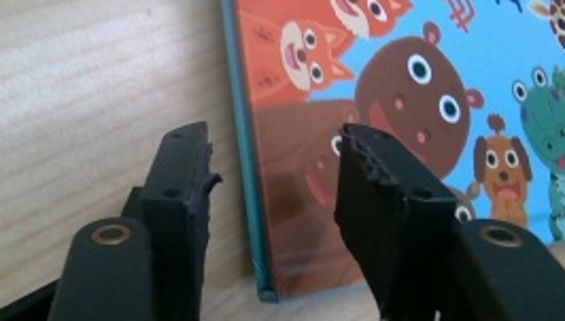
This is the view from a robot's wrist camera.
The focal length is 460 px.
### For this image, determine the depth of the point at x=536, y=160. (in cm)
18

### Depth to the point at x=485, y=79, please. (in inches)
7

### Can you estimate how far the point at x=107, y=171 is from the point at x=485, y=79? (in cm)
13

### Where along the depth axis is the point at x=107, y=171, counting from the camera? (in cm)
11

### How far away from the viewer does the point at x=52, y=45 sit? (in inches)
4

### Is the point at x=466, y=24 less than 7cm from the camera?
Nope.

